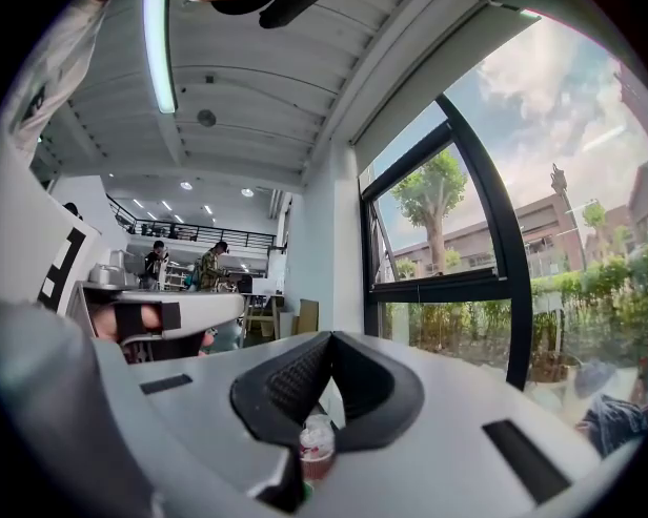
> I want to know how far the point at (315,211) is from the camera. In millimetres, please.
1675 millimetres, roughly.
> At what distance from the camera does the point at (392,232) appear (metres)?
About 1.042 metres from the camera.
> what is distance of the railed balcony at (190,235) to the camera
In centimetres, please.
548.9 centimetres or so.
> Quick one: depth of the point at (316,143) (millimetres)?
I'd estimate 1636 millimetres.
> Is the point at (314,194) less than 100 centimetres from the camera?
No.
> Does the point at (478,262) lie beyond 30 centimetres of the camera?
Yes.
